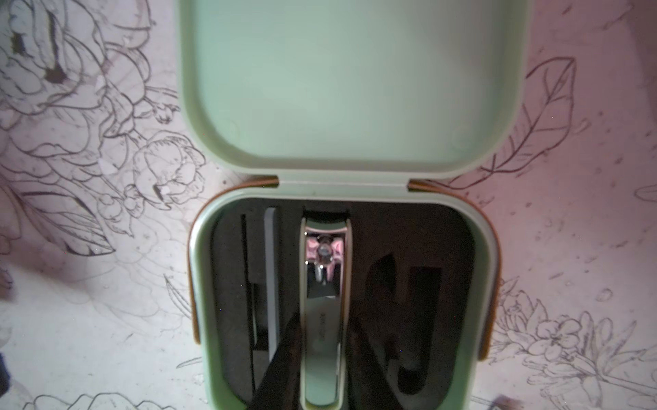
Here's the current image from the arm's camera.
Prompt: depth of the slim pale file at pixel column 270, row 277
Response: approximately 8.7cm

Prompt: How far do you reckon the surface at column 91, row 77 is from the slim pale file at pixel column 270, row 277?
Response: approximately 10.1cm

Prompt: How far is the surface at column 446, row 294 from where the picture was taken?
Response: approximately 8.9cm

Prompt: Work out how far the clipper at pixel column 322, row 369 is from the surface at column 126, row 46.
Response: approximately 14.1cm

